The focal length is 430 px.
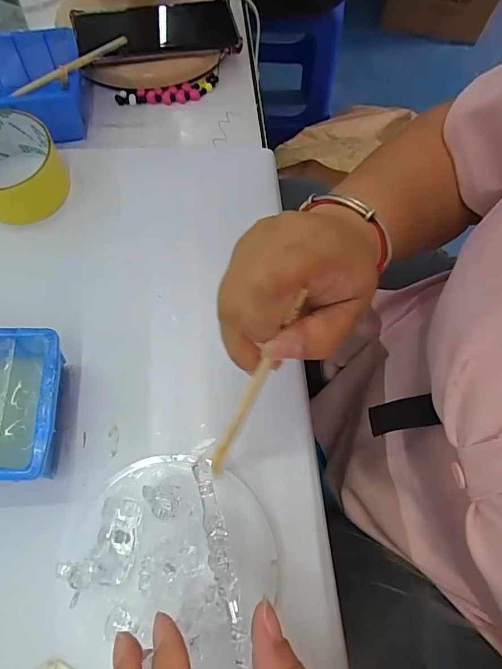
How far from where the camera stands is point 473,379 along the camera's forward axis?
0.771 ft

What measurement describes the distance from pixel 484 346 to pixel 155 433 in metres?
0.212

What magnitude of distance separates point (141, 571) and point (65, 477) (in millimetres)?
83

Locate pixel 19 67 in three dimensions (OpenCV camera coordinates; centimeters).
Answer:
(-23.1, -26.4, 41.9)

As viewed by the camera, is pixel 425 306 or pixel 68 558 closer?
pixel 68 558

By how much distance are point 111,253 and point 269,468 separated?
0.222 metres

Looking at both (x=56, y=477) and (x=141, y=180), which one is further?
(x=141, y=180)

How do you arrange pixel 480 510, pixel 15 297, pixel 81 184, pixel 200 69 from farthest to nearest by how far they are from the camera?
pixel 200 69
pixel 81 184
pixel 15 297
pixel 480 510

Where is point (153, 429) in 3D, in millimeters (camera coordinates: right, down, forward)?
(-72, 69, 302)

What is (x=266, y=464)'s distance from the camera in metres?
0.296

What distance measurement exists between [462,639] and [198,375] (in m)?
0.271

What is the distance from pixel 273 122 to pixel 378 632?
1404 mm

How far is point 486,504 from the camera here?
0.749 ft

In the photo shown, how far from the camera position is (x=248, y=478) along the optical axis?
0.289 meters

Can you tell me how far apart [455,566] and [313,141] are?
962 millimetres

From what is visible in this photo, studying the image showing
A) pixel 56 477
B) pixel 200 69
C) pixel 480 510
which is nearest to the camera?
pixel 480 510

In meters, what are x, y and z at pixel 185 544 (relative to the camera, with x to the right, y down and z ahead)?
(-0.040, 0.125, 0.248)

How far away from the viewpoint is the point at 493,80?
287mm

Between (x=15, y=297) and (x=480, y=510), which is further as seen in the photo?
(x=15, y=297)

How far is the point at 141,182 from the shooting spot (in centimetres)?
39.6

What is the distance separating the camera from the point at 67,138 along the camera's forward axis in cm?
40.9

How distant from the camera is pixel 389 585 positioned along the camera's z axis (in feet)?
1.131

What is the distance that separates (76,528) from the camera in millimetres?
266
